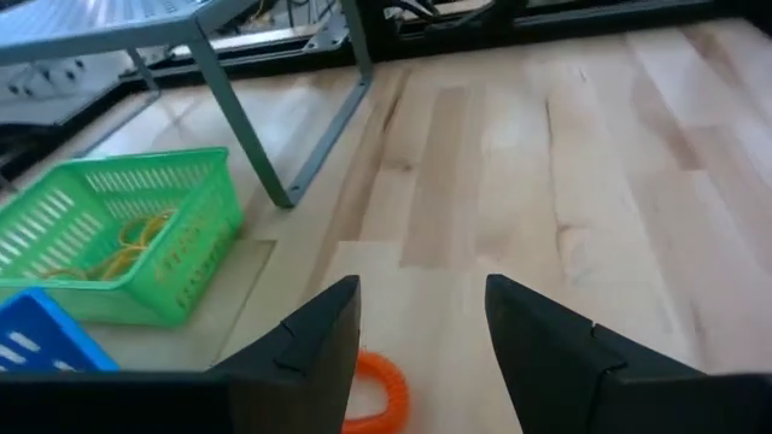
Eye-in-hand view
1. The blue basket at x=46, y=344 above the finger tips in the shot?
no
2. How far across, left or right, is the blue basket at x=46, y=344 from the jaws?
17.8 cm to the left
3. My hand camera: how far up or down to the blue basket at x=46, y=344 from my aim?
6.6 cm down
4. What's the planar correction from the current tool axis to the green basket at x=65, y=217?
24.9 cm to the left; 3.9 cm down
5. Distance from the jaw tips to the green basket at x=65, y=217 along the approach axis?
~17.0 cm
